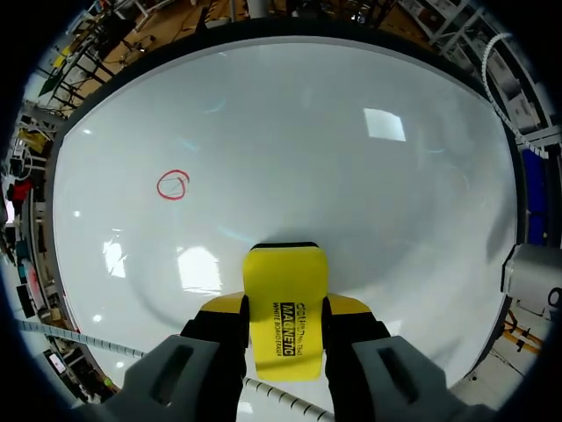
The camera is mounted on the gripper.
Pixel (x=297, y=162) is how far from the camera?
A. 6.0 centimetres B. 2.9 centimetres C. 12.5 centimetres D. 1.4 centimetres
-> C.
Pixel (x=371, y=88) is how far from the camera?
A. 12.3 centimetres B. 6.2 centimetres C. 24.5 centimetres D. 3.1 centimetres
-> A.
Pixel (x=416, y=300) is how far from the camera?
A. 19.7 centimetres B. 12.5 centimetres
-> B.
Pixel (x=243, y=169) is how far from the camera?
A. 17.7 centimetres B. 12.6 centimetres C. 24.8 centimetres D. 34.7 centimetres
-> B.
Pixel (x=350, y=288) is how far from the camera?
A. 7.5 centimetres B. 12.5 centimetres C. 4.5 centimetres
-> B.
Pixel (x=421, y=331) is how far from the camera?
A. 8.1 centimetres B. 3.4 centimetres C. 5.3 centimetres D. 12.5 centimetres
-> D.
